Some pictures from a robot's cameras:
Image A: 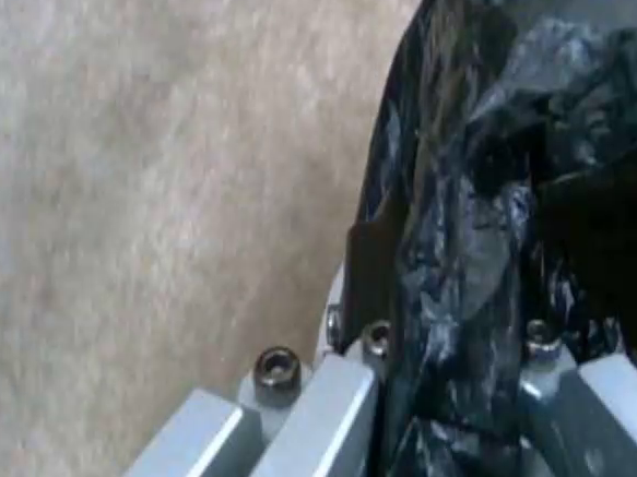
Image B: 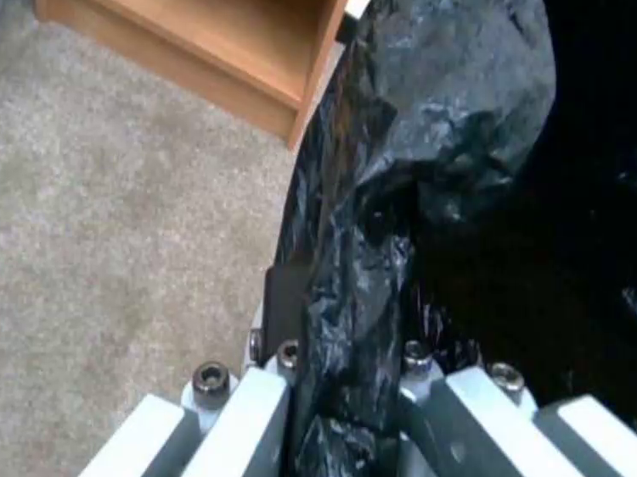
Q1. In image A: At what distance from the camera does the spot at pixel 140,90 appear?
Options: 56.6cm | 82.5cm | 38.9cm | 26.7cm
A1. 38.9cm

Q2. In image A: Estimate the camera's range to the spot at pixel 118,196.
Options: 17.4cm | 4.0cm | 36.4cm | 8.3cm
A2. 36.4cm

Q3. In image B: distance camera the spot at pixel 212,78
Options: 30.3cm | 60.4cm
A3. 60.4cm

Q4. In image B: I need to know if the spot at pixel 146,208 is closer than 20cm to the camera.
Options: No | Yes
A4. No

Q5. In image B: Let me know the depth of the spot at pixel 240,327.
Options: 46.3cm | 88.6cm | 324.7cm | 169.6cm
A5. 46.3cm

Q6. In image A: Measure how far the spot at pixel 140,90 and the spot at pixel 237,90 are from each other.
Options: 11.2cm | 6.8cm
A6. 6.8cm

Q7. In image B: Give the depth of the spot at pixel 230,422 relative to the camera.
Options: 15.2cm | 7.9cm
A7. 7.9cm

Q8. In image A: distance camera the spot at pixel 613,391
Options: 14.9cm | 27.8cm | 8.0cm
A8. 8.0cm

